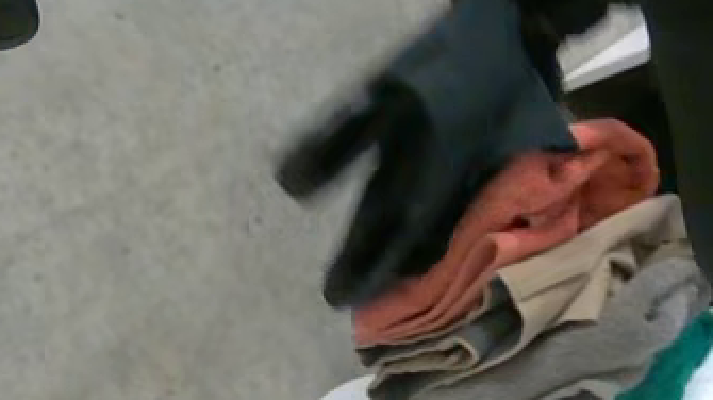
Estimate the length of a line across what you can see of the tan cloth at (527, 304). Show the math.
Real size ≈ 4.9 cm
Edge pixels: (509, 266), (542, 335)
Size in the image = √((542 − 509)² + (335 − 266)²) = 76 px
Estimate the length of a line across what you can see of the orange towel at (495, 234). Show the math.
Real size ≈ 25.1 cm
Edge pixels: (353, 328), (644, 138)
Size in the image = √((644 − 353)² + (328 − 138)²) = 348 px
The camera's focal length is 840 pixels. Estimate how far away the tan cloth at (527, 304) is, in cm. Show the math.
Distance = focal length × real size / size in the image = 840 × 4.9 / 76 = 54.2 cm
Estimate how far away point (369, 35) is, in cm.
121.6
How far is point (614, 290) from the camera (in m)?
0.532
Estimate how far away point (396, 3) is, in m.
1.300
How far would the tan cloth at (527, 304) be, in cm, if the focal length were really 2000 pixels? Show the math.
Distance = focal length × real size / size in the image = 2000 × 4.9 / 76 = 128.9 cm
